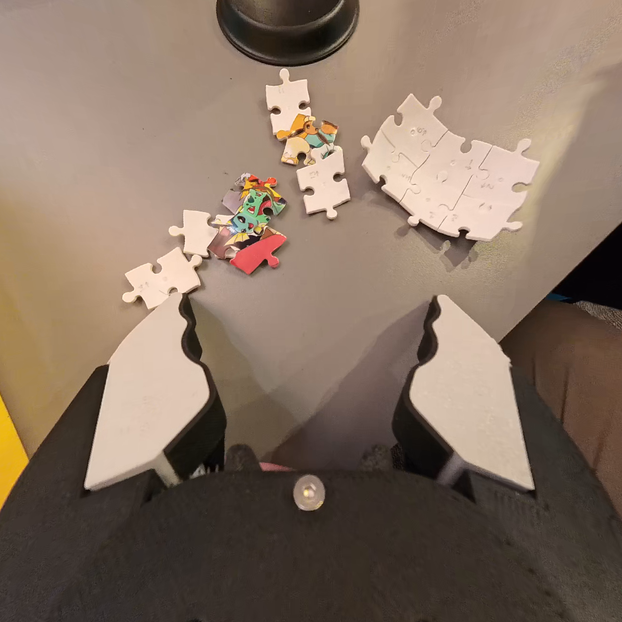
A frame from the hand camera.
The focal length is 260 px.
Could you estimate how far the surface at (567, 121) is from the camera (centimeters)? About 15.5 centimeters
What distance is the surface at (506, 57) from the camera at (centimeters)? About 16.4 centimeters
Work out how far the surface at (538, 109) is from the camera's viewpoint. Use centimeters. About 15.7 centimeters
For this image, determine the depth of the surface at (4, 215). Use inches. About 5.6 inches
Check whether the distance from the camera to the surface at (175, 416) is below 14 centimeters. Yes
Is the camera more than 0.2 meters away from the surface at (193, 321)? No
